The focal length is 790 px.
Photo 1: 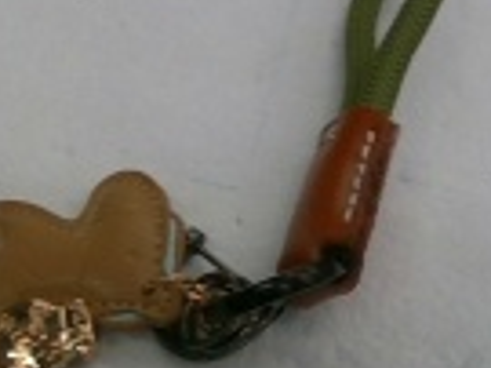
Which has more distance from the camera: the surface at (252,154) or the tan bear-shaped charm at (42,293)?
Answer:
surface at (252,154)
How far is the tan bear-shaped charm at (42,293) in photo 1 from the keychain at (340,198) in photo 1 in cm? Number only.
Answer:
5.9
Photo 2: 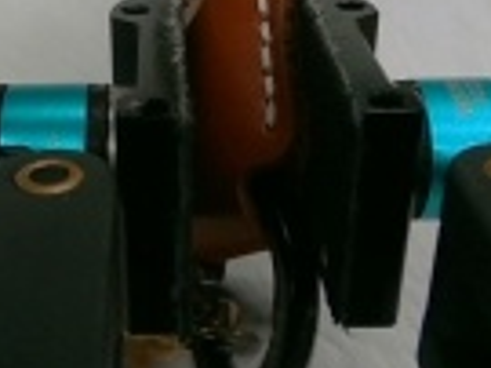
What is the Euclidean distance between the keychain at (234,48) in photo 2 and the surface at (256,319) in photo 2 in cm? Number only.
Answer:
3.8
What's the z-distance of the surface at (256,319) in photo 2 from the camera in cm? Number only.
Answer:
11.3
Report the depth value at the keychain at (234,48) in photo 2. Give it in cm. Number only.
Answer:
9.9
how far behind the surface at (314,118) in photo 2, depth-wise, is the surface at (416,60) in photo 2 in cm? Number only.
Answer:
4.5
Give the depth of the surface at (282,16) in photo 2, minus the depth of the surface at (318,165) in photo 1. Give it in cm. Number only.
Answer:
-5.6
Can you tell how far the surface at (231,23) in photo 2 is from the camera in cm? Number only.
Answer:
9.9
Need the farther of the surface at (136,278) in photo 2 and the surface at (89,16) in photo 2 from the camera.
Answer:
surface at (89,16) in photo 2
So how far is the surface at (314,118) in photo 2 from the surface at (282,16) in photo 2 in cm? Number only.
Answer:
1.6
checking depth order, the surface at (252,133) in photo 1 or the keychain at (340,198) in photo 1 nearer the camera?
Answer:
keychain at (340,198) in photo 1
